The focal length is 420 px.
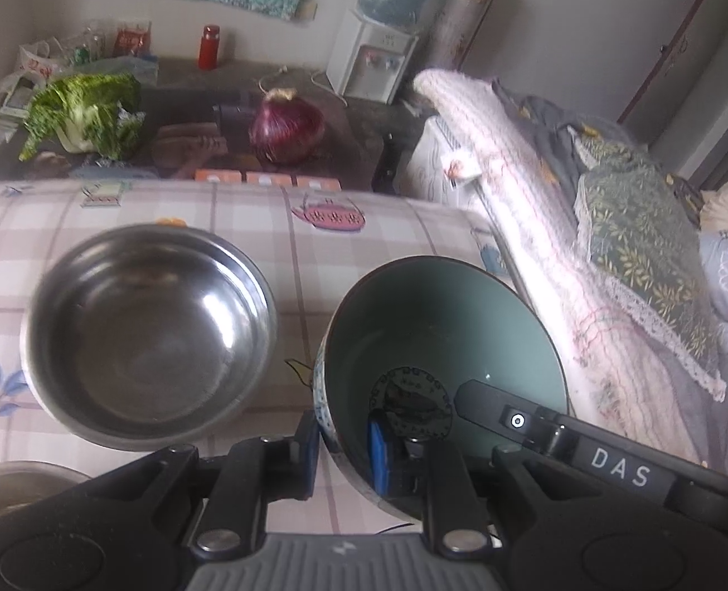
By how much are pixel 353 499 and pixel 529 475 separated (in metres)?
0.198

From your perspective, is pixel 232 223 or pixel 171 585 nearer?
pixel 171 585

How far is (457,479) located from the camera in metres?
0.077

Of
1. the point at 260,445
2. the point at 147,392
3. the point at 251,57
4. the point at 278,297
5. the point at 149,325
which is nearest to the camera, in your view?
the point at 260,445

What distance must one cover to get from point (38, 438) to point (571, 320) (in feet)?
1.517

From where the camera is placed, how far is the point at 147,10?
1.283 metres

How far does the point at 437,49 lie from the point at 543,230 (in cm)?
155.6

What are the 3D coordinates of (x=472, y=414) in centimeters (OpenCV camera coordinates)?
(4.8, 5.2, 17.4)

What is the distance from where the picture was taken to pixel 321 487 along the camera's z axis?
0.804 feet

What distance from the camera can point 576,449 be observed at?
0.121 meters

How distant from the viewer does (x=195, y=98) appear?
1.873 ft

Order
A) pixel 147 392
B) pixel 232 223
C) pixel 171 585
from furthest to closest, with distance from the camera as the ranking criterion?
pixel 232 223
pixel 147 392
pixel 171 585

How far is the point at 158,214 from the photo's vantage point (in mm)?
341

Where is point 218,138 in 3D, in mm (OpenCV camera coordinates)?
(-197, -219, 521)

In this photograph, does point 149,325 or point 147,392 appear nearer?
point 147,392

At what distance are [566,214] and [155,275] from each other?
18.67 inches

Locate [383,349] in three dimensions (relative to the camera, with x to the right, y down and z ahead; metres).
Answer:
(0.009, 0.024, 0.188)

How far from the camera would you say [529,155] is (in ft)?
1.708

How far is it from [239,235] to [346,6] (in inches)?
66.63

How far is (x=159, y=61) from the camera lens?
1464 millimetres

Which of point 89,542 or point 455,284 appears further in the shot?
point 455,284

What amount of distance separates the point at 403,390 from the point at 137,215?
0.951ft

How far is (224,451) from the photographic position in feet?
0.784
